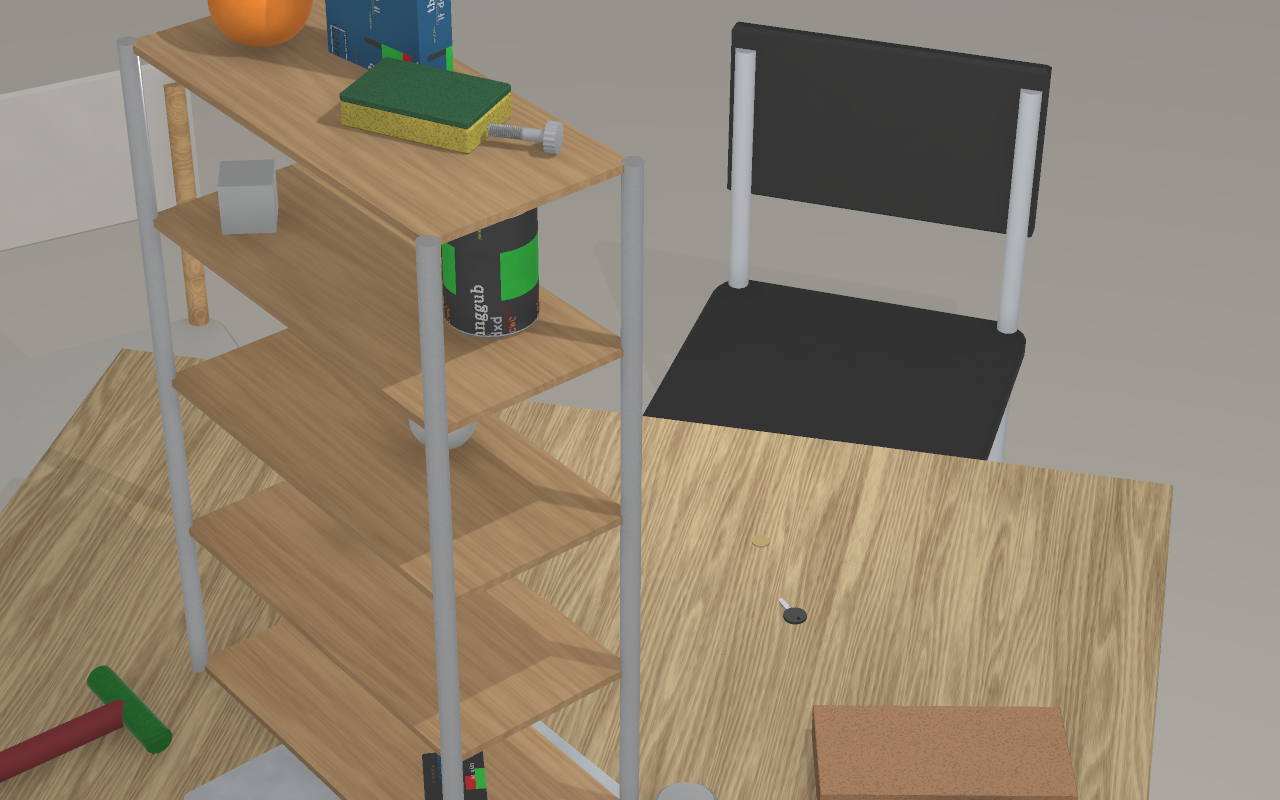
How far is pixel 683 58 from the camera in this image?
16.886 feet

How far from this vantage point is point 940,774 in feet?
7.127

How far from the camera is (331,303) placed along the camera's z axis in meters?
1.959

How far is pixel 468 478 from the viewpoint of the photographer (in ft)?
6.681

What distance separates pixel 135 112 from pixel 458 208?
383 millimetres

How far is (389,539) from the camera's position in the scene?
1.967 m

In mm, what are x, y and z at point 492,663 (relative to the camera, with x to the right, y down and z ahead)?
(-123, 219, 2088)

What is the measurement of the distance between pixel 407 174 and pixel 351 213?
0.927 ft

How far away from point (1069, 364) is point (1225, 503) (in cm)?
43.4

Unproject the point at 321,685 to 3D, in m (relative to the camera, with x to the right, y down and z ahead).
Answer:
(-0.293, 0.263, 2.307)

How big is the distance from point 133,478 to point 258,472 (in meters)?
0.128

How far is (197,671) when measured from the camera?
233.2cm

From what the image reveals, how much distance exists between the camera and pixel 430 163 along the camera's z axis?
181.9 centimetres

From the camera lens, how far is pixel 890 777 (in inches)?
85.38

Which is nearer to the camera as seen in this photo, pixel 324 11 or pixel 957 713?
pixel 324 11

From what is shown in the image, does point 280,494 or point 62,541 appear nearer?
point 280,494

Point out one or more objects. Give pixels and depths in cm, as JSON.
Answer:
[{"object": "can", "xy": [493, 278], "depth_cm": 188.4}, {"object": "hammer", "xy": [91, 726], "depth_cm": 223.6}]

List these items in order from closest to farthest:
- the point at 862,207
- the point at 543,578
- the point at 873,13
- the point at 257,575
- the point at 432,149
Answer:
the point at 432,149
the point at 257,575
the point at 543,578
the point at 862,207
the point at 873,13
